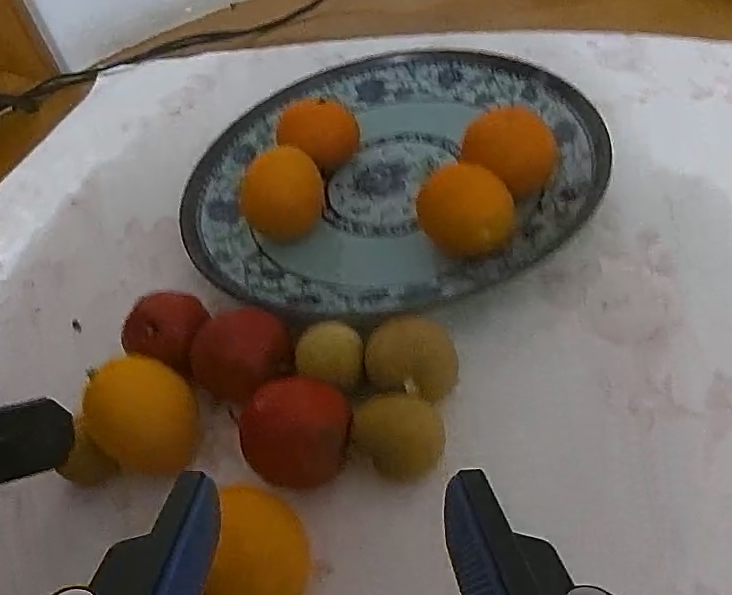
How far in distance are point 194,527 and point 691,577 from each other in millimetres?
123

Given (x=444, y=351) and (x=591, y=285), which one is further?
(x=591, y=285)

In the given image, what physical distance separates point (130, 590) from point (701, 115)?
0.290m

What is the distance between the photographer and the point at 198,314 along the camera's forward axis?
0.654 feet

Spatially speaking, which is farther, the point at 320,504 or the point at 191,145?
the point at 191,145

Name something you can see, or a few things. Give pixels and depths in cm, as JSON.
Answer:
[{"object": "loose round orange", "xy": [257, 552], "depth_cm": 13.7}]

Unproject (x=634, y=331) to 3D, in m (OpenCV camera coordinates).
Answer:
(0.086, 0.010, 0.186)

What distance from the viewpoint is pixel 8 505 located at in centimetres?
18.9

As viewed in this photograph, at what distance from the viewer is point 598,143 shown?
0.733 ft

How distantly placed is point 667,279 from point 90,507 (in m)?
0.211

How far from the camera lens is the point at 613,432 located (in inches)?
6.50

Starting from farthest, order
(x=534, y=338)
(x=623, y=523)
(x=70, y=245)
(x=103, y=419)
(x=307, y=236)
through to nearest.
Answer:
(x=70, y=245) → (x=307, y=236) → (x=534, y=338) → (x=103, y=419) → (x=623, y=523)

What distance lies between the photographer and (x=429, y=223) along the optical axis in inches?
8.15

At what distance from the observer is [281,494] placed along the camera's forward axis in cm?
17.5

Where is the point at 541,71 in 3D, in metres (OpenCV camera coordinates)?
(0.081, -0.105, 0.265)

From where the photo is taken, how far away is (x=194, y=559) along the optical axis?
95mm

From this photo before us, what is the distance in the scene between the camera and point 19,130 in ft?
1.475

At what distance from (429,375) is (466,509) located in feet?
0.234
